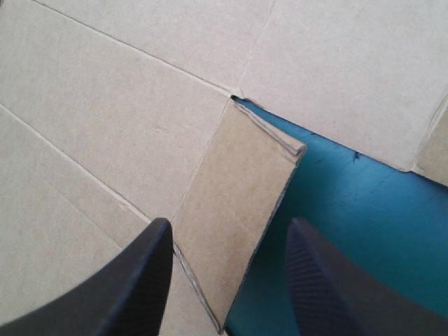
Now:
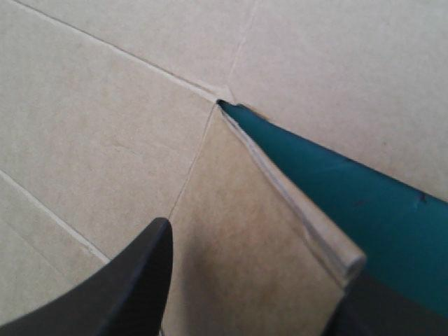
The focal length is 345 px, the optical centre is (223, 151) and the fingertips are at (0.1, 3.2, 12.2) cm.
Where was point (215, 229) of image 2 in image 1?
[225, 170]
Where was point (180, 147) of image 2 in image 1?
[202, 127]
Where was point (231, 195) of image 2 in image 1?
[237, 147]
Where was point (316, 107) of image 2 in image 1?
[294, 100]
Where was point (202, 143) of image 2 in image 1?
[219, 124]
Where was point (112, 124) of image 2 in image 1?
[155, 113]
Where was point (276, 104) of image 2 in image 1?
[269, 98]
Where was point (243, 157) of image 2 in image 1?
[246, 122]
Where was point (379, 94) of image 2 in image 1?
[332, 92]
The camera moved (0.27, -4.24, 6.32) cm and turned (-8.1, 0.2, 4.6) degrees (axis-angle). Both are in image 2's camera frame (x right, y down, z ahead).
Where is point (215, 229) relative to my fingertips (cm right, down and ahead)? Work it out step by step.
In image 1: (225, 170)
Lens distortion: small
With the camera's turn undone = (225, 170) rotated by (8.1, -0.2, -4.6) degrees = (223, 121)
Disparity in y = 121 − 229 = -108 px
Pixels from centre = 121 − 151 = -30 px
Depth = (focal length × move down − pixels from centre × move ahead) / disparity = (345 × (-4.24) − (-30) × 6.32) / (-108) = (-1462.8 − (-189.6)) / (-108) = -1273.2 / (-108) = 11.8 cm
Right of the camera = (x − centre x) × depth / focal length = (215 − 223) × 11.8 / 345 = -0.3 cm
Down from the camera = (y − centre y) × depth / focal length = (229 − 151) × 11.8 / 345 = 2.7 cm
Offset = (right, down, depth) − fingertips = (-0.3, 2.7, 11.8) − (0.1, 3.2, 12.2) = (-0.4, -0.5, -0.4) cm
Would closing now pinch that exact spot? yes
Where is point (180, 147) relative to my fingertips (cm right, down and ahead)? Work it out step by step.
In image 1: (202, 127)
Lens distortion: small
With the camera's turn undone = (202, 127) rotated by (8.1, -0.2, -4.6) degrees = (196, 79)
Disparity in y = 79 − 147 = -68 px
Pixels from centre = 79 − 151 = -72 px
Depth = (focal length × move down − pixels from centre × move ahead) / disparity = (345 × (-4.24) − (-72) × 6.32) / (-68) = (-1462.8 − (-455.04)) / (-68) = -1007.76 / (-68) = 14.8 cm
Right of the camera = (x − centre x) × depth / focal length = (180 − 223) × 14.8 / 345 = -1.8 cm
Down from the camera = (y − centre y) × depth / focal length = (147 − 151) × 14.8 / 345 = -0.2 cm
Offset = (right, down, depth) − fingertips = (-1.8, -0.2, 14.8) − (0.1, 3.2, 12.2) = (-1.9, -3.4, 2.6) cm
Would closing now pinch that exact spot? no
